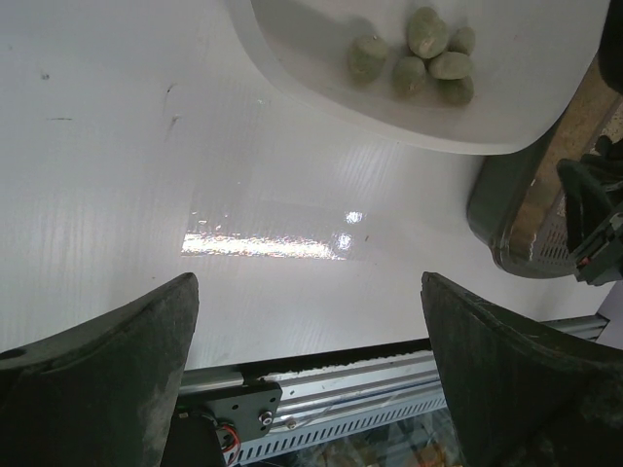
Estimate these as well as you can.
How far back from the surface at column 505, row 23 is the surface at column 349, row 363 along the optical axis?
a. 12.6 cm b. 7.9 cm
a
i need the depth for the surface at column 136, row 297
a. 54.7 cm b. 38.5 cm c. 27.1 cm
c
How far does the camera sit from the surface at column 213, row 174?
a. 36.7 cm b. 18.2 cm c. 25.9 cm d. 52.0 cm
c
